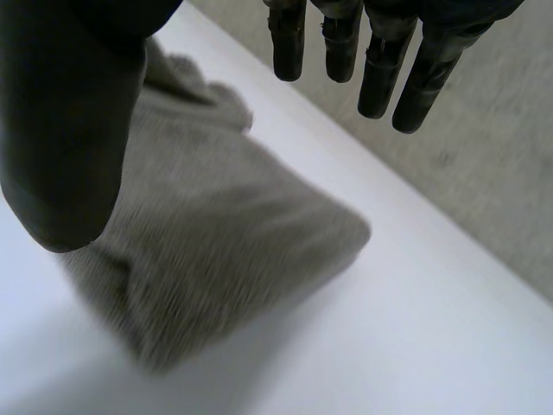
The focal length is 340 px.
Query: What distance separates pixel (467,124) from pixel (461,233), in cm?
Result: 18 centimetres
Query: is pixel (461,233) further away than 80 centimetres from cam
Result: No
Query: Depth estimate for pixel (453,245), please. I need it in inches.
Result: 20 inches
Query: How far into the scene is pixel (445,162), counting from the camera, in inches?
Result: 23 inches
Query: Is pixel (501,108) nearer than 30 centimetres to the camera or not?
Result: No
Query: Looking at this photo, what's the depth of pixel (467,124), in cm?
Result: 56 centimetres
